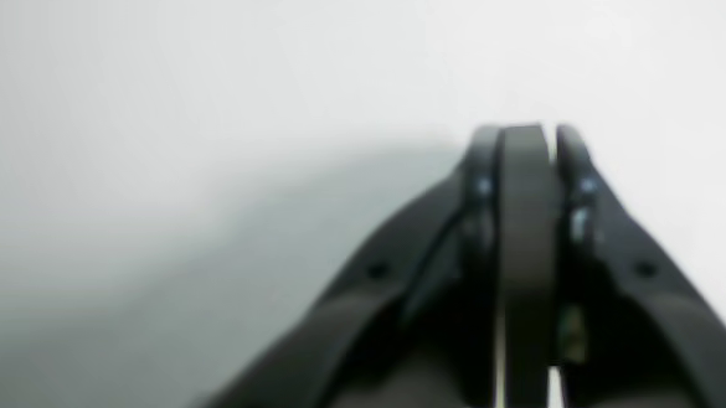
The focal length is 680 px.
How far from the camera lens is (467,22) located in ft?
0.465

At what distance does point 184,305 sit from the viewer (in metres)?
0.150

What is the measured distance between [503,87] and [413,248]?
0.062 m

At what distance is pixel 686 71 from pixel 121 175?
0.394ft

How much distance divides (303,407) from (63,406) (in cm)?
10.2

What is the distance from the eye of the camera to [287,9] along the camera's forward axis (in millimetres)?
146

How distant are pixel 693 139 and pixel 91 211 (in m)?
0.126

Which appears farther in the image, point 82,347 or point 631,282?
point 82,347

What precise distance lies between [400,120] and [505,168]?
0.046 m

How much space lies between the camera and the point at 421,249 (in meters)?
0.091

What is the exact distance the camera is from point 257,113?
148 millimetres

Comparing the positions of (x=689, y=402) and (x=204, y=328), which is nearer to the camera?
(x=689, y=402)

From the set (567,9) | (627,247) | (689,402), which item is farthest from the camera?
(567,9)

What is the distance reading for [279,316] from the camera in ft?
0.482

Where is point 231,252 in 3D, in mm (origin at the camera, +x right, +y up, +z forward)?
(-26, -10, 149)

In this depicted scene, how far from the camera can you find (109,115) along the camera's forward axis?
0.151 m

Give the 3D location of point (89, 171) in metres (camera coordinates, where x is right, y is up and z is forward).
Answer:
(-0.053, 0.007, 0.152)

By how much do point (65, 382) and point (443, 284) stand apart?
97mm

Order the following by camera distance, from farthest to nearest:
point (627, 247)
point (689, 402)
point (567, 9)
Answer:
point (567, 9) → point (627, 247) → point (689, 402)

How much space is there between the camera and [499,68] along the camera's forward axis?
5.55 inches

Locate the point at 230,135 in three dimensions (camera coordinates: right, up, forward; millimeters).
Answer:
(-26, 14, 148)

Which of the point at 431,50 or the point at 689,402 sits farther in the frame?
the point at 431,50

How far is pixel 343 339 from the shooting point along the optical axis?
7.7 centimetres
